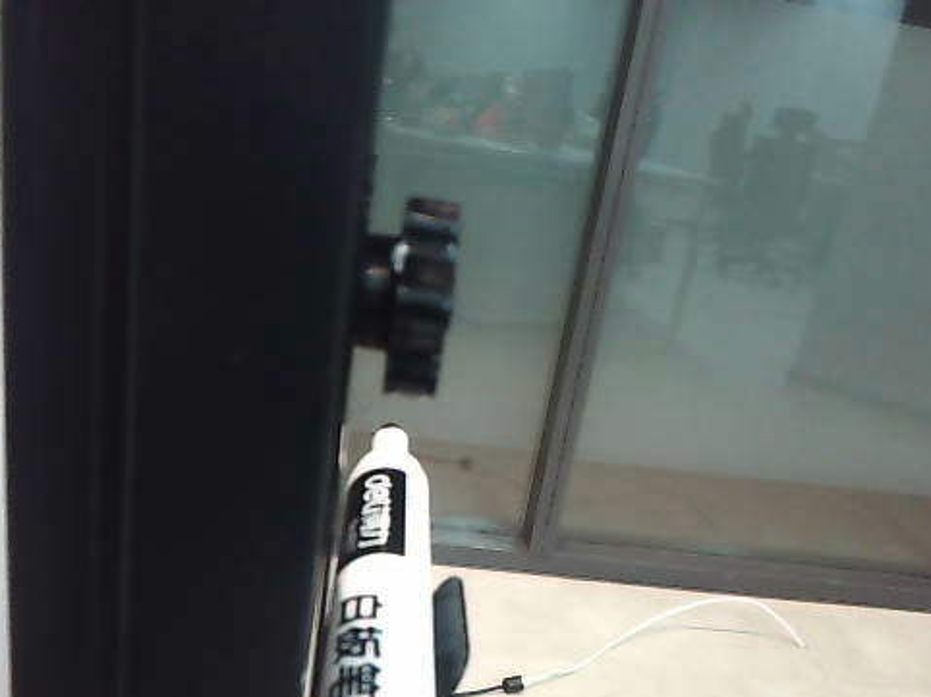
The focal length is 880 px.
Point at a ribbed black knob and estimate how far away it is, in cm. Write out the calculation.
Pixel: (412, 292)
Edges: (356, 290), (454, 300)
Size in pixels = √((454 - 356)² + (300 - 290)²) = 99 px
Physical size ≈ 1.0 cm
Depth = focal length × physical size / size in pixels = 880 × 1.0 / 99 = 8.9 cm
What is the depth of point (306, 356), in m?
0.088
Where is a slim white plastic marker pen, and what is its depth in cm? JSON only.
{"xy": [377, 676], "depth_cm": 10.1}
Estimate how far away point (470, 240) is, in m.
1.317
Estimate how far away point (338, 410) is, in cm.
9.2
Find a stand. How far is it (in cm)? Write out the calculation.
Pixel: (190, 466)
Edges: (8, 463), (333, 463)
Size in pixels = 333 - 8 = 325 px
Physical size ≈ 3.4 cm
Depth = focal length × physical size / size in pixels = 880 × 3.4 / 325 = 9.2 cm
